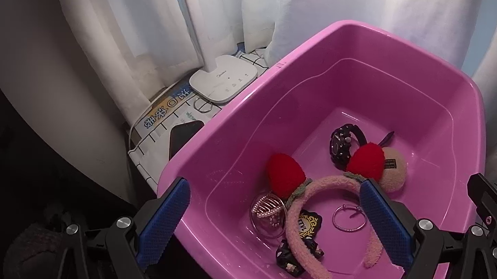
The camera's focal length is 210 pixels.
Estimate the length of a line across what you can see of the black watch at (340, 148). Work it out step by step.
Physical size: about 7.2 cm
Edge pixels: (331, 160), (358, 127)
Size in the image = sqrt((358 - 331)^2 + (160 - 127)^2) = 43 px
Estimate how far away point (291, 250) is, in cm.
23.9
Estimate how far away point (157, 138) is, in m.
0.41
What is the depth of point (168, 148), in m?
0.39
